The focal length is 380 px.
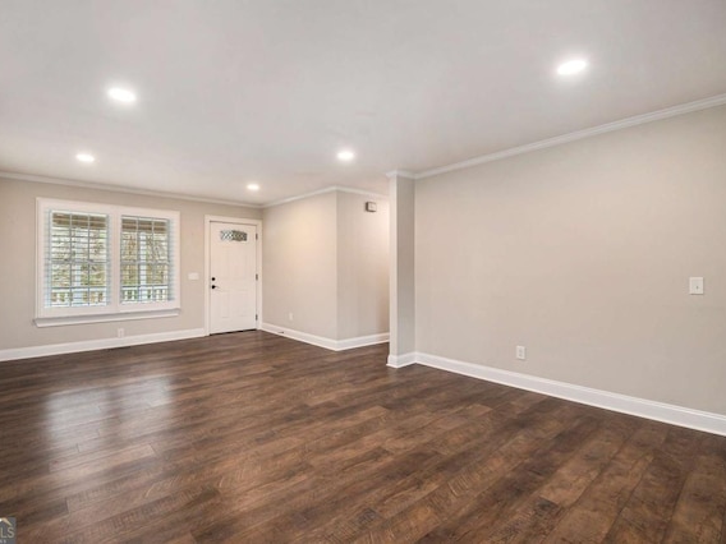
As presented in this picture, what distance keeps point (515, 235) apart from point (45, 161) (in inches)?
214

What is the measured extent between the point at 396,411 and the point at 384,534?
60.6 inches

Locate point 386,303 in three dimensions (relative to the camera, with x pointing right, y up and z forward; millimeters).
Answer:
(379, -522, 6327)

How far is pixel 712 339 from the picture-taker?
9.74 feet

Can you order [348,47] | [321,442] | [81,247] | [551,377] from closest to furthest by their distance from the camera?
[348,47], [321,442], [551,377], [81,247]

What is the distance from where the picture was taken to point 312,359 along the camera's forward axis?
5085 mm

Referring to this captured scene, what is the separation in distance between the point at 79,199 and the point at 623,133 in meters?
6.63

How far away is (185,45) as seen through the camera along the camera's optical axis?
2.07 m

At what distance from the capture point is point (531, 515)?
77.5 inches

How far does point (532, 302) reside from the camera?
393cm

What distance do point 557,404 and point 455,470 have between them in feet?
5.56

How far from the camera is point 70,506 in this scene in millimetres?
1895

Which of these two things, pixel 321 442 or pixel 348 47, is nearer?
pixel 348 47

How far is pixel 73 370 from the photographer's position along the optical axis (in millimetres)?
4331

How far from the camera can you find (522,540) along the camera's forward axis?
178 centimetres

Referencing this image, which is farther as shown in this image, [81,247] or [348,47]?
[81,247]

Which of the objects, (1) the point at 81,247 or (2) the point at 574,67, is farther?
(1) the point at 81,247

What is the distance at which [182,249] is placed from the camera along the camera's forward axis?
6285 mm

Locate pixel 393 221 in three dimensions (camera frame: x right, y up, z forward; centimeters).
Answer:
(37, 65, 487)

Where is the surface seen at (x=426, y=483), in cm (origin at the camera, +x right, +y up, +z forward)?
(36, -123, 222)

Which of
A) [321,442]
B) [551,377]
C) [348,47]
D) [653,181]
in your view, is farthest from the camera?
[551,377]

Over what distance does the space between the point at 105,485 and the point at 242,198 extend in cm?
520

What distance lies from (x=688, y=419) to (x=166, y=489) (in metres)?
3.75
